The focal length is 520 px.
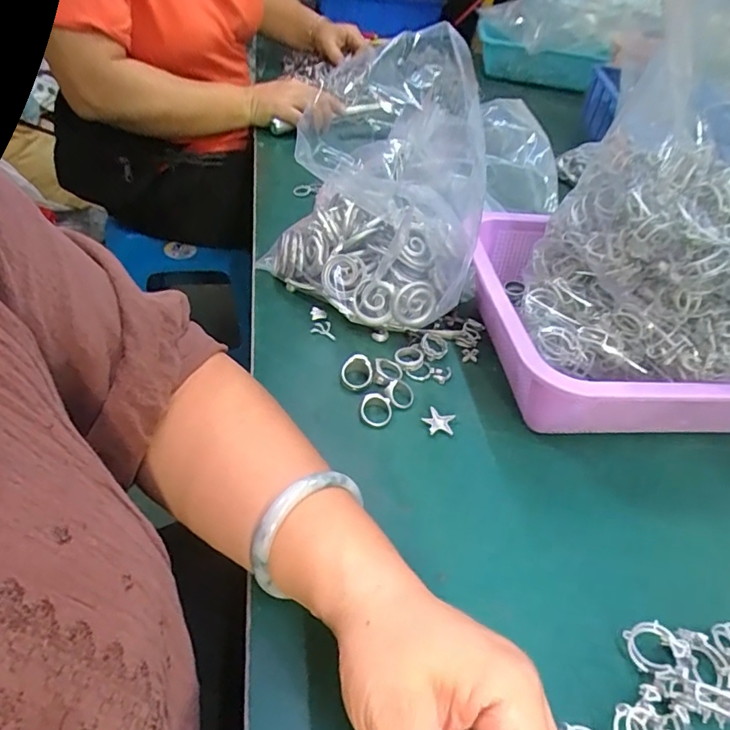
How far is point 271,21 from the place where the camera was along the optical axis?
888 mm

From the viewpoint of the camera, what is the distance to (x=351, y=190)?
1.401 ft

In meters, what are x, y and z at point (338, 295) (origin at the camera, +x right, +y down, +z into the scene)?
(-0.022, -0.058, 0.433)

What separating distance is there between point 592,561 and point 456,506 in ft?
0.29

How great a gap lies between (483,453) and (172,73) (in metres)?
0.63

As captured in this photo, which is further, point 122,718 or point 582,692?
point 582,692

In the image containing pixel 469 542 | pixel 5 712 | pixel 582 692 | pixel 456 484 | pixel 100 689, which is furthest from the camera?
pixel 456 484

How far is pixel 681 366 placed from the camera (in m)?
0.34

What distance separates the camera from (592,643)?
28.8 cm

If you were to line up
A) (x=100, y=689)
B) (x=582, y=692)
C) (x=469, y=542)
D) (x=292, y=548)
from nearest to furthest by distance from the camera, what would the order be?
1. (x=100, y=689)
2. (x=292, y=548)
3. (x=582, y=692)
4. (x=469, y=542)

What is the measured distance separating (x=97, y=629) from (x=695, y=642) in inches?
11.71

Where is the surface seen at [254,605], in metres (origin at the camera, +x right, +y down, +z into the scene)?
(-0.059, 0.128, 0.278)

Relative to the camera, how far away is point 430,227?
423 millimetres

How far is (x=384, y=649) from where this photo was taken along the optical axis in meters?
0.19

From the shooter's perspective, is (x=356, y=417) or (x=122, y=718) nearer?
(x=122, y=718)

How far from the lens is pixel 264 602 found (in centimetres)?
27.8

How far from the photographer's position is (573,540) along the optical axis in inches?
13.08

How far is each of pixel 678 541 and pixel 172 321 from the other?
34.7 centimetres

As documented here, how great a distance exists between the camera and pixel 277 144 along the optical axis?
71.8cm

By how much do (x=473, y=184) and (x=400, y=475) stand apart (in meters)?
0.33

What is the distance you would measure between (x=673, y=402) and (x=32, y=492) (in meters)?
0.35

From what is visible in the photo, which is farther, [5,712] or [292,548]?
[292,548]

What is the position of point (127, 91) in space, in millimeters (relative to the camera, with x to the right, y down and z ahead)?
(-293, -337, 642)
